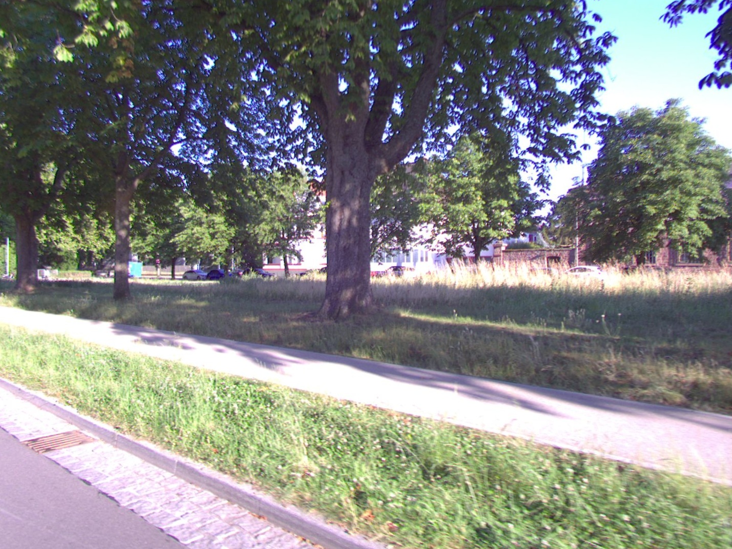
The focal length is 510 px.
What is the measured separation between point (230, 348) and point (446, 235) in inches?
1042

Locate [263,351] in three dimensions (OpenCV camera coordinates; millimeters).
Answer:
(-1918, 1389, 9490)

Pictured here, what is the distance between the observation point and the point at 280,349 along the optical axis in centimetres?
940

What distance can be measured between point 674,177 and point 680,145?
267 centimetres

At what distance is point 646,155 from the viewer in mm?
27723

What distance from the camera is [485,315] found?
42.8ft

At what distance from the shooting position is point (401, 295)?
56.7 ft

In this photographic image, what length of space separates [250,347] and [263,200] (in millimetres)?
11571

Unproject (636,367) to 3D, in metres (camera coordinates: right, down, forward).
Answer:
(3.44, 1.15, 6.70)

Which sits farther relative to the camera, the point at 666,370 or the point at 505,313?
the point at 505,313

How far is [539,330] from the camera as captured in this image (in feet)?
34.6

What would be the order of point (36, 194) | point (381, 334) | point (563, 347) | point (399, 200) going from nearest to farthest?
point (563, 347) < point (381, 334) < point (399, 200) < point (36, 194)

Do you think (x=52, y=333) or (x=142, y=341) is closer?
(x=142, y=341)

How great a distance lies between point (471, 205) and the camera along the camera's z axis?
3315 cm

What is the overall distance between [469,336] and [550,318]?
4751mm

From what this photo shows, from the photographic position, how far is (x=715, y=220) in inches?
1056

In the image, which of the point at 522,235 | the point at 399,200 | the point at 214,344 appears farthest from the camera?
the point at 522,235

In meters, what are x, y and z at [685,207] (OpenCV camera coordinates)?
(15.48, -3.15, 25.48)

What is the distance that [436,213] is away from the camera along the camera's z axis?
113ft

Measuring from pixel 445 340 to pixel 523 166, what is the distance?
18.2ft

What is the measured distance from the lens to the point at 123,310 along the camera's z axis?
16.6m

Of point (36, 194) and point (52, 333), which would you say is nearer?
point (52, 333)

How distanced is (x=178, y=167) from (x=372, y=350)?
1502 cm
